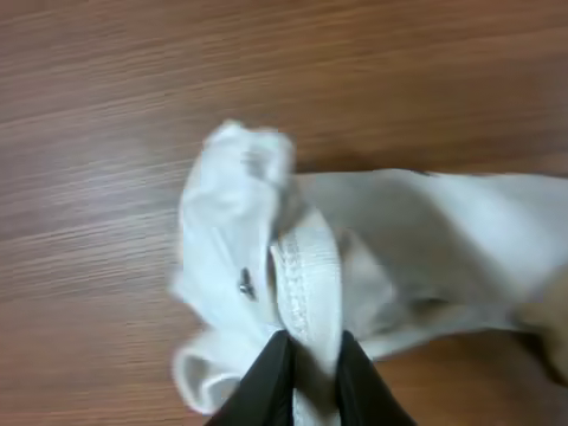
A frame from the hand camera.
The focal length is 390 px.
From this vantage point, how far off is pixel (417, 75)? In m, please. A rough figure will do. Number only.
0.20
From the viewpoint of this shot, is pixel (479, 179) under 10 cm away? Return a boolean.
False
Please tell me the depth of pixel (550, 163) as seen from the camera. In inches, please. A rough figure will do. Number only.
7
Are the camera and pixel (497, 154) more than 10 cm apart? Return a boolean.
True
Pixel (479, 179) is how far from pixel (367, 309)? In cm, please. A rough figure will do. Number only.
9
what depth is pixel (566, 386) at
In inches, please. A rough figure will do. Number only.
7
